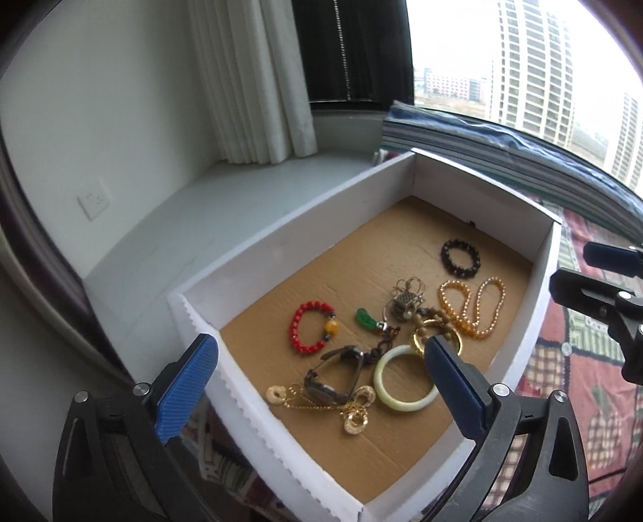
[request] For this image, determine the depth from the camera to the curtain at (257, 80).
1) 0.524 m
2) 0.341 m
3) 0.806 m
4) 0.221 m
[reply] 1
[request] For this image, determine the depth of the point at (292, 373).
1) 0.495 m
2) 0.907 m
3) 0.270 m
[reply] 3
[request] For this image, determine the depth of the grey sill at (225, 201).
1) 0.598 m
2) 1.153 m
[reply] 1
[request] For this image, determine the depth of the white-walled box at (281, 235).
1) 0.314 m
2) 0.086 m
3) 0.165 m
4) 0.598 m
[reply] 1
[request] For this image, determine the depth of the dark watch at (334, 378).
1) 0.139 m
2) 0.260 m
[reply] 2
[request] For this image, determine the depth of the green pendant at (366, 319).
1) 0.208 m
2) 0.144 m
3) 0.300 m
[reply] 3
